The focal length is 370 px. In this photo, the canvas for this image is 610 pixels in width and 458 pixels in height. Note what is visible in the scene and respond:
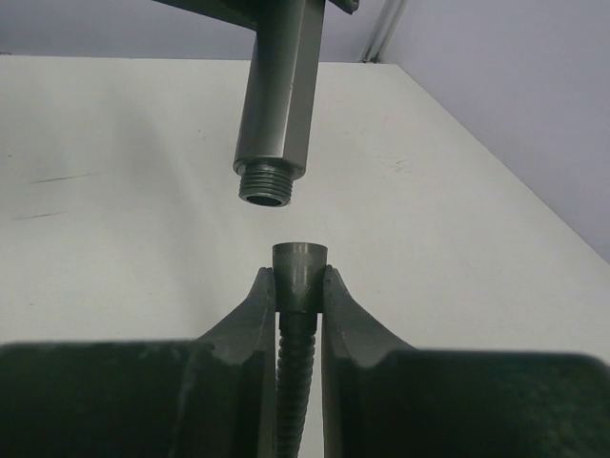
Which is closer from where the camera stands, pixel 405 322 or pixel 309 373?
pixel 309 373

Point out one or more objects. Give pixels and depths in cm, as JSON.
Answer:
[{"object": "ribbed hose", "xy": [297, 381], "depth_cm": 13.5}]

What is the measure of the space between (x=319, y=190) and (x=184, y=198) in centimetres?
15.8

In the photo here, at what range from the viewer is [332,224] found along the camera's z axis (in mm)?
415

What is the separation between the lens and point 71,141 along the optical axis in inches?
14.66

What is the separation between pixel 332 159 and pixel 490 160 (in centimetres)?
32.3

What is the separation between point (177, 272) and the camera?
0.319m

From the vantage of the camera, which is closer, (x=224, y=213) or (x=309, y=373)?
(x=309, y=373)

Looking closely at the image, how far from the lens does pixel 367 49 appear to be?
0.814 metres

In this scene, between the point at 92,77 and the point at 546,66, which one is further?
the point at 546,66

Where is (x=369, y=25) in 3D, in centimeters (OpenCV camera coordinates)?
(13.1, -43.2, 76.5)

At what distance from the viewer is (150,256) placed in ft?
1.050

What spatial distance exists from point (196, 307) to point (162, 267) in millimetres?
48

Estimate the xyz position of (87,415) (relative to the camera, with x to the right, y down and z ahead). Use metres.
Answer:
(-0.018, 0.015, 0.031)

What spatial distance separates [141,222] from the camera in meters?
0.339

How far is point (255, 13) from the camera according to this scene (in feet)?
0.546

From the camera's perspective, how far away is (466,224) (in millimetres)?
497

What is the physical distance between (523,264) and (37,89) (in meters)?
0.616
